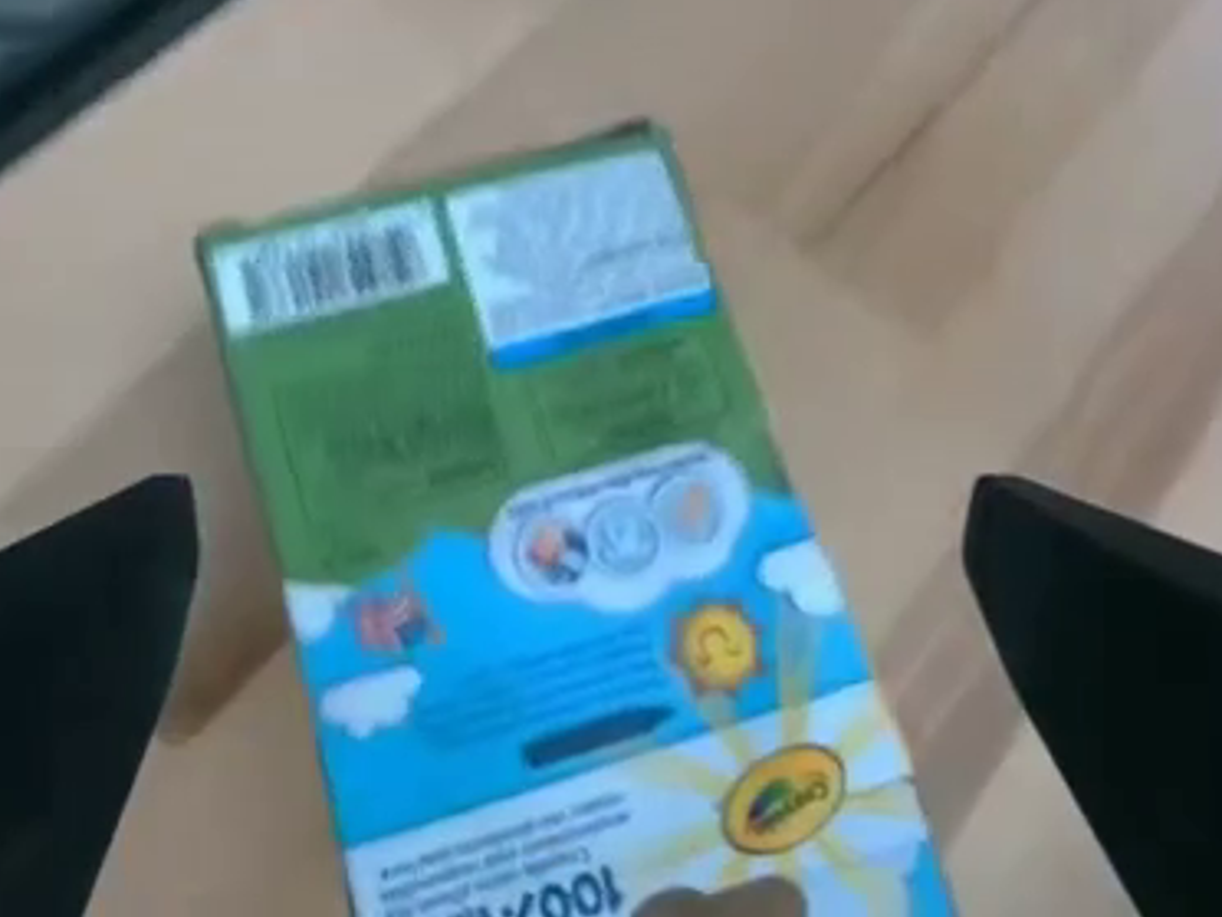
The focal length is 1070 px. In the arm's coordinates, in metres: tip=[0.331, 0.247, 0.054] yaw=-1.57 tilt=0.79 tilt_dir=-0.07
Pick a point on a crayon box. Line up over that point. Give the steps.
Crayon box: at (523, 511)
Where the gripper would land: (541, 578)
Error right in the picture ≈ -0.003 m
Error up in the picture ≈ 0.008 m
Picture right, in the arm's axes = (cos(yaw), sin(yaw)) = (cos(-1.57), sin(-1.57)) = (0.001, -1.000)
Picture up, in the arm's axes = (-sin(yaw), cos(yaw)) = (1.000, 0.001)
Move = error right × picture right + error up × picture up = -0.003 × (0.001, -1.000) + 0.008 × (1.000, 0.001) = (0.008, 0.003) m
Target = tip + move = (0.331, 0.247) + (0.008, 0.003) = (0.339, 0.250) m
Length of the move = √(0.008² + 0.003²) = 0.009 m
Lined up already (within 0.02 m)? 0.009 < 0.02, so yes
